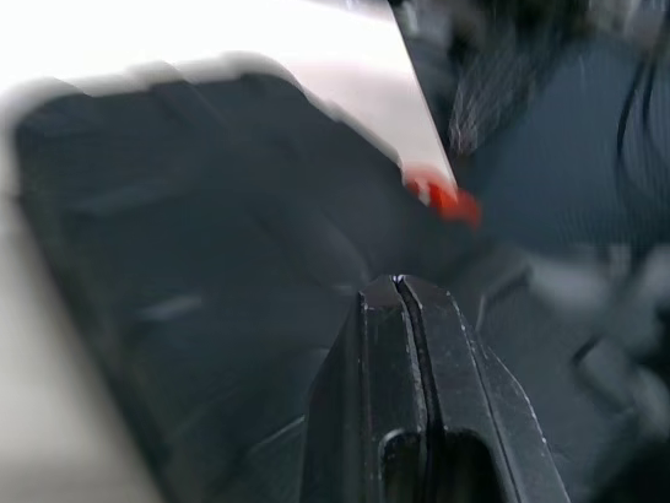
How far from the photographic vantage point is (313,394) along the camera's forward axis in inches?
2.77

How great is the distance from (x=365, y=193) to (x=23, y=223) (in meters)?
0.13

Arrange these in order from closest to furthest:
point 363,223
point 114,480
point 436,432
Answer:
point 436,432 < point 114,480 < point 363,223

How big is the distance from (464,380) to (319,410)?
20mm

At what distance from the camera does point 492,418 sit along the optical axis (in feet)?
0.19

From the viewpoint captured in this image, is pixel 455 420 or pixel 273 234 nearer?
pixel 455 420

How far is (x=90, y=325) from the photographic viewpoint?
149 millimetres

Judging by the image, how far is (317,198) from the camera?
187 mm

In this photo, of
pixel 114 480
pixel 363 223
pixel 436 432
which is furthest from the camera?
pixel 363 223

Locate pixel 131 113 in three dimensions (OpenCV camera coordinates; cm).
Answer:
(-8.2, -5.6, 20.0)

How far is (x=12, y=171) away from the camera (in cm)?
19.9

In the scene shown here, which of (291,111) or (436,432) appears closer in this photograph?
(436,432)

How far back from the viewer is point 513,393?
0.210ft

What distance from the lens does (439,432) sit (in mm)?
57

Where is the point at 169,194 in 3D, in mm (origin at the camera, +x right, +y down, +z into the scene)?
(-58, -20, 173)

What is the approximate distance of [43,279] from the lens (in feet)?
0.58

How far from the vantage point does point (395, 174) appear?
0.677ft

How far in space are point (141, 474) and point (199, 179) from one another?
0.328 feet

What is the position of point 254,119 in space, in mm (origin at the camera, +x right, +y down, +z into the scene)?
(-35, -58, 215)

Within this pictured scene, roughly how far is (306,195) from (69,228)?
3.21 inches

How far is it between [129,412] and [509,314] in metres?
0.12

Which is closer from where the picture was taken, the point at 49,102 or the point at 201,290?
the point at 201,290

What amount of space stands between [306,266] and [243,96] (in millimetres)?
108
